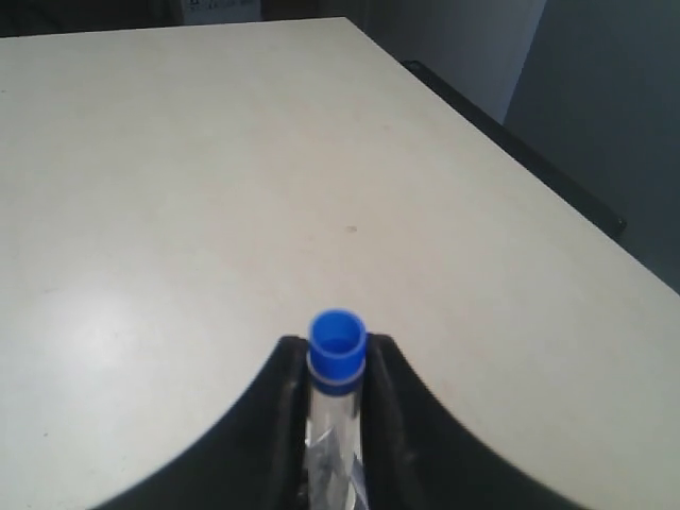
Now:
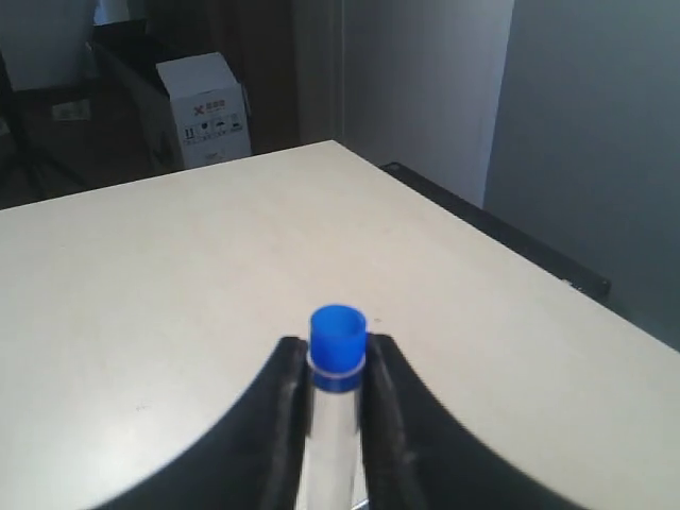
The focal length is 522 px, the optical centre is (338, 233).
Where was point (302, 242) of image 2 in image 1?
[290, 128]
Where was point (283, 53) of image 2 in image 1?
out of view
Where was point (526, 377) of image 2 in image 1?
[519, 313]
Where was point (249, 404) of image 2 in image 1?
on the gripper
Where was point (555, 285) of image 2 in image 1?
[572, 214]
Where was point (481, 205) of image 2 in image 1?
[503, 120]
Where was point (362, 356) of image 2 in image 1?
on the gripper
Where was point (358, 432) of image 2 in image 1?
moved
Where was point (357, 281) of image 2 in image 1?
[346, 179]
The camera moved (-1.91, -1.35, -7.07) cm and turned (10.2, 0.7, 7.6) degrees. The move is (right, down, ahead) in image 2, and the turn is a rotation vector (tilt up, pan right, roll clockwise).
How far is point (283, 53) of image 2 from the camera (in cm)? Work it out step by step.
Match in image 1: out of view, so can't triangulate
Depth by eye ~ 168.9 cm
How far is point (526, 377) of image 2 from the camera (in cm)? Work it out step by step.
Match in image 1: (519, 313)
Lens distortion: small
Without the rotation = (519, 313) rotated by (-10.2, -0.7, -7.6) degrees = (535, 385)
Disparity in x = 535 - 526 = 9 px, too small to triangulate
Depth by eye ~ 41.7 cm
